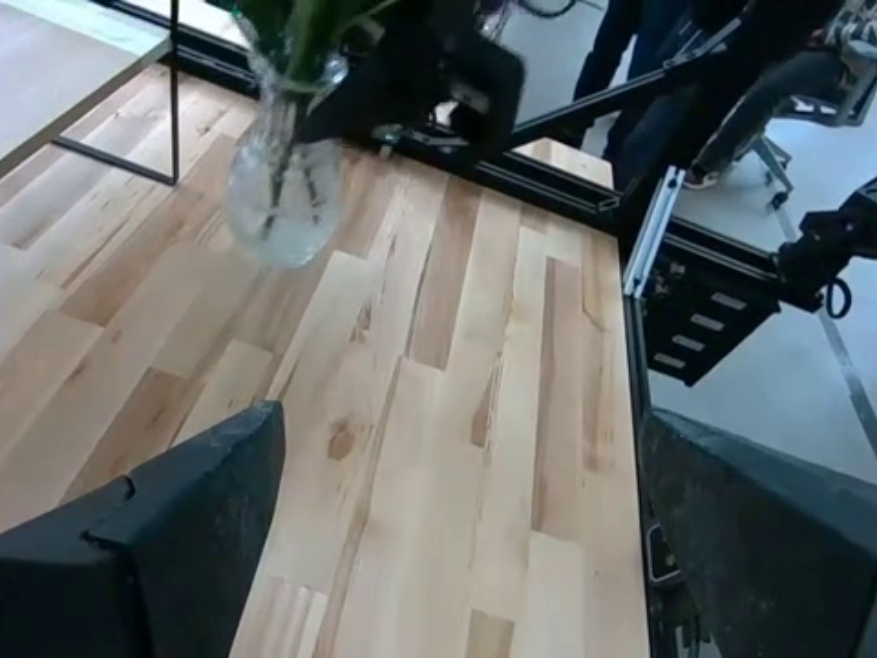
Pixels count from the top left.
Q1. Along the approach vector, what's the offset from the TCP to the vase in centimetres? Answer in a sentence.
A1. Along the gripper's pointing direction, the vase lies ahead of the fingertips by 27.2 centimetres.

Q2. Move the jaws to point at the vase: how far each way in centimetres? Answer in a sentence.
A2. The gripper is lined up with the vase once it moves 9.5 centimetres to the left and 0.4 centimetres up.

